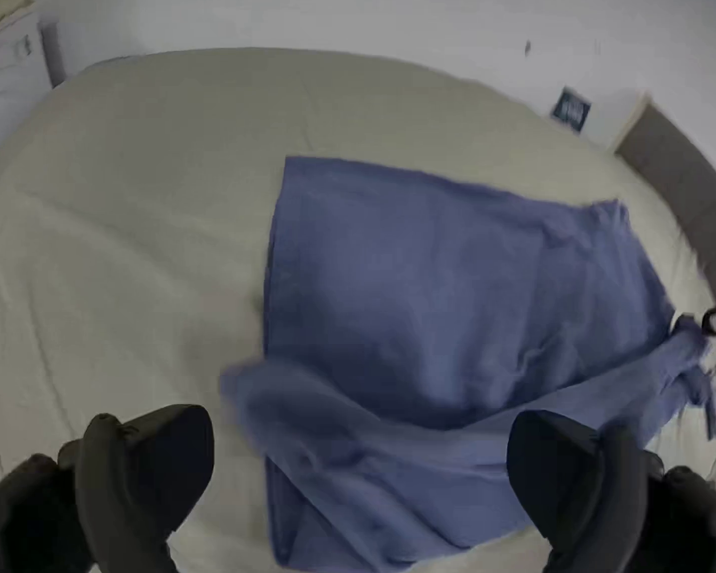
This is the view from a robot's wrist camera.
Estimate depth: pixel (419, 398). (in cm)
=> 17.9 cm.
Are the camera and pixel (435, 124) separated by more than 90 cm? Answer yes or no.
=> No.
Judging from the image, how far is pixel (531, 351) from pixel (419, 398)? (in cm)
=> 11.2 cm.
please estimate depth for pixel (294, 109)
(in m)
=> 0.348 m.
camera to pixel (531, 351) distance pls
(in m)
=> 0.210 m.
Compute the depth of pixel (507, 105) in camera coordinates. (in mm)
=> 627 mm.
